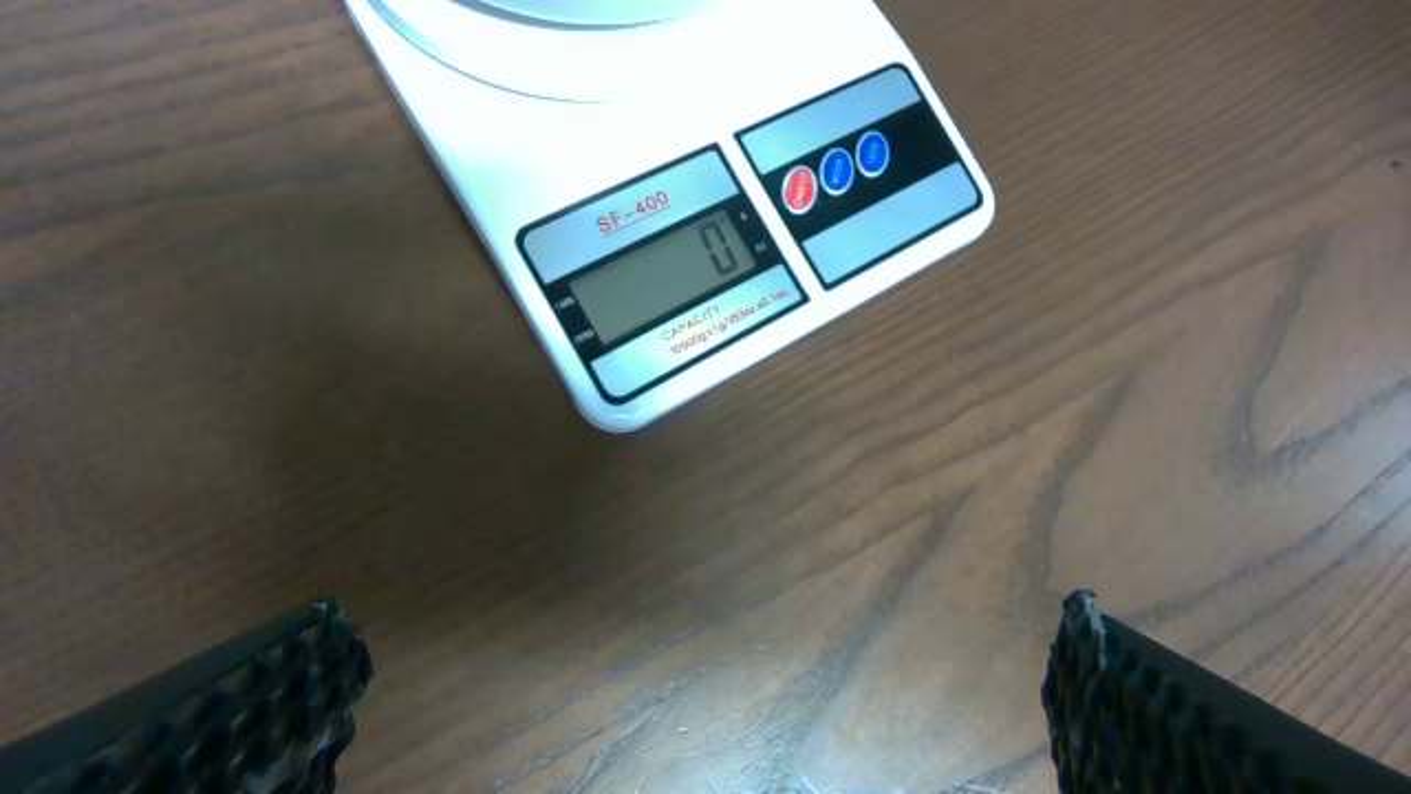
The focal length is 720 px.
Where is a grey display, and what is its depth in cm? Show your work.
Pixel: (688, 263)
Edge pixels: (586, 314), (740, 237)
Span in the image = √((740 − 586)² + (314 − 237)²) = 172 px
Real span ≈ 5.0 cm
Distance = focal length × real span / span in the image = 720 × 5.0 / 172 = 20.9 cm
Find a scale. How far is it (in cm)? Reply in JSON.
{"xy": [702, 155], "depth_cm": 21.1}
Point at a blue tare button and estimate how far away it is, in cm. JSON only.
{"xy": [874, 151], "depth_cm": 22.5}
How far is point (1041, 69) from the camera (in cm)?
27.2
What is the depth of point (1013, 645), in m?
0.21
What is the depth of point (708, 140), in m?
0.21
